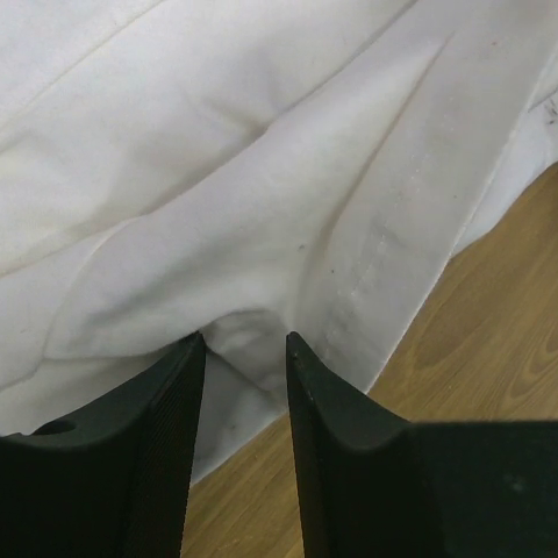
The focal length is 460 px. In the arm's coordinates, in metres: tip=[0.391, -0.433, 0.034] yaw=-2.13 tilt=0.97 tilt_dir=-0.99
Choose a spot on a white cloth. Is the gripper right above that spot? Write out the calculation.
White cloth: pixel (122, 174)
Going straight down, the gripper lands at: (241, 341)
Error right in the image ≈ -0.038 m
Error up in the image ≈ 0.051 m
Image right, in the arm's axes = (cos(yaw), sin(yaw)) = (cos(-2.13), sin(-2.13)) = (-0.531, -0.848)
Image up, in the arm's axes = (-sin(yaw), cos(yaw)) = (0.848, -0.531)
Move = error right × image right + error up × image up = -0.038 × (-0.531, -0.848) + 0.051 × (0.848, -0.531) = (0.063, 0.005) m
New position = tip + move = (0.391, -0.433) + (0.063, 0.005) = (0.454, -0.428) m
Distance to move = √(0.063² + 0.005²) = 0.063 m
Lined up (within 0.02 m)? 0.063 ≥ 0.02, so no
